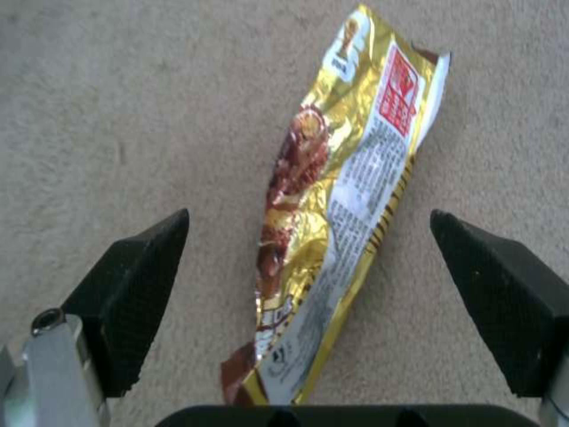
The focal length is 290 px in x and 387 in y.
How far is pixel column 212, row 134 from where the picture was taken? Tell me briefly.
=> Roughly 188 mm.
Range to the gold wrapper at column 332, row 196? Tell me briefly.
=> About 155 mm.
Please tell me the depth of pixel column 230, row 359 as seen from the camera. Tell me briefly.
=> It's about 141 mm away.
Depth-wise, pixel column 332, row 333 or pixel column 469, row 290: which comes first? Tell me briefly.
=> Going with pixel column 469, row 290.
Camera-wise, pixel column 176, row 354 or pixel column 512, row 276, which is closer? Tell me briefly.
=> That would be pixel column 512, row 276.
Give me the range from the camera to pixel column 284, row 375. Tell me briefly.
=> Looks like 135 mm.
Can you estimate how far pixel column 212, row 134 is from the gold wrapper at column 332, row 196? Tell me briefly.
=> Roughly 86 mm in a straight line.
